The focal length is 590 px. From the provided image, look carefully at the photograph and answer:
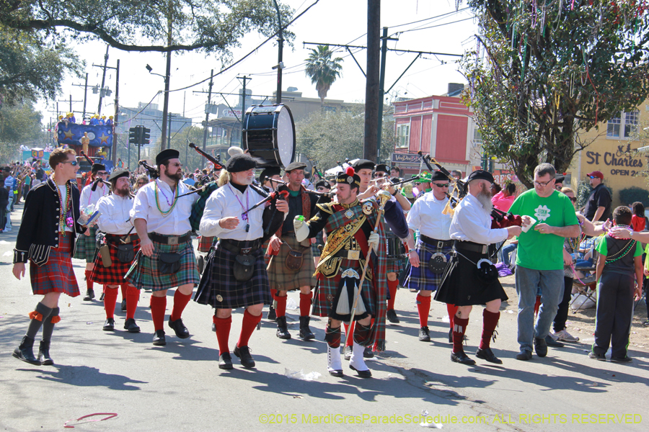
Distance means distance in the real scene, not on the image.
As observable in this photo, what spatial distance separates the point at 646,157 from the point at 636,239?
2314cm

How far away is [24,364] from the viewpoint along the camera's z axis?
17.0ft

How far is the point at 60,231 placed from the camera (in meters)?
5.31

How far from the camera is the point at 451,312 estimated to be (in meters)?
6.28

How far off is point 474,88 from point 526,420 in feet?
21.4

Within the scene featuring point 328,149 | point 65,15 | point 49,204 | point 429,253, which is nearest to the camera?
point 49,204

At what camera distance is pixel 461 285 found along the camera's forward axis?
564 cm

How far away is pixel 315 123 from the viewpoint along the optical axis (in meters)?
48.6

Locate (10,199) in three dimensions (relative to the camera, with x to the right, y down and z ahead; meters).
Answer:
(-10.49, -0.54, 19.59)

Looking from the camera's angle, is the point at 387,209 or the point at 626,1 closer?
the point at 387,209

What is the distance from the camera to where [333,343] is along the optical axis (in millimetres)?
5223

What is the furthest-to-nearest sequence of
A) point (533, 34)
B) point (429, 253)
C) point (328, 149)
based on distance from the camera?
point (328, 149), point (533, 34), point (429, 253)

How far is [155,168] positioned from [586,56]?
602cm

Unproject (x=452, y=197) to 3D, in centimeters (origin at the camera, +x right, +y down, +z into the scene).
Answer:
(146, -21, 670)

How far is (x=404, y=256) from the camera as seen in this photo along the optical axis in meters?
8.77

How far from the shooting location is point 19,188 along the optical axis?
28438 mm

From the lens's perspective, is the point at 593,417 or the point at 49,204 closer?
the point at 593,417

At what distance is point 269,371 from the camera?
17.3 ft

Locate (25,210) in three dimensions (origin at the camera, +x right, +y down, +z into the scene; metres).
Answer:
(-2.67, -0.05, 5.25)

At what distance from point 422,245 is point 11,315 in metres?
5.19

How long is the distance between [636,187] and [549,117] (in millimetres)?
23092

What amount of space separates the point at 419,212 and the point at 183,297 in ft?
9.62

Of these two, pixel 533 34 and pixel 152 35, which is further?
pixel 152 35
